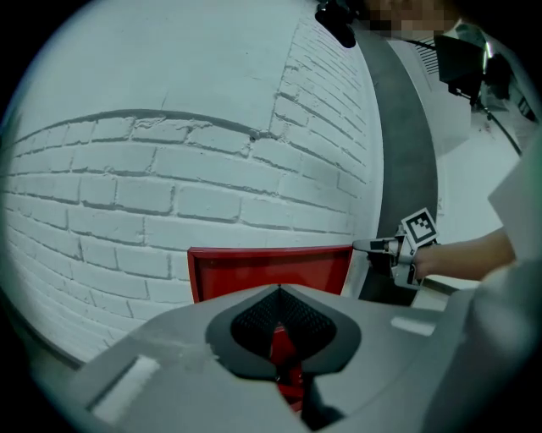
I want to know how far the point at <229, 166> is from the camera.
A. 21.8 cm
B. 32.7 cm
A
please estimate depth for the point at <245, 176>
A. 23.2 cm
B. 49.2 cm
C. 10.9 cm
A
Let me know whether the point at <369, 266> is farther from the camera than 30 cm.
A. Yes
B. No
A
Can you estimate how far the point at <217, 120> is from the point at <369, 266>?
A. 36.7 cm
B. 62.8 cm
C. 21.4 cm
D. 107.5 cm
B
